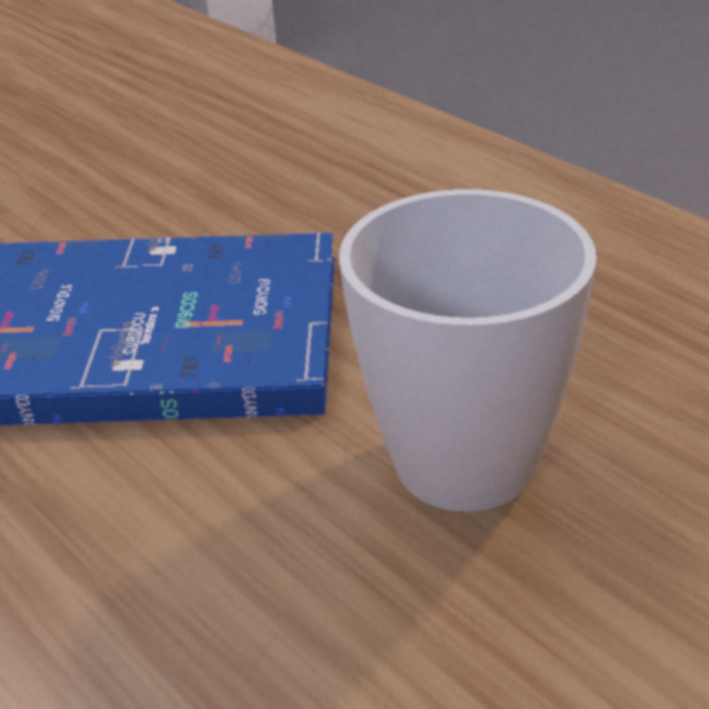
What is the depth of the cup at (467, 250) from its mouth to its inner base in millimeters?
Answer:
99 mm
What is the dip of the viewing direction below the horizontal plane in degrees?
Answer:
37 degrees
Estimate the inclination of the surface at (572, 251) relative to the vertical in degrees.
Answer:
3 degrees
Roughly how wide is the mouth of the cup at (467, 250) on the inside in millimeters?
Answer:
84 mm
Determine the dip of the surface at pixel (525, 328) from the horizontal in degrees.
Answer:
87 degrees
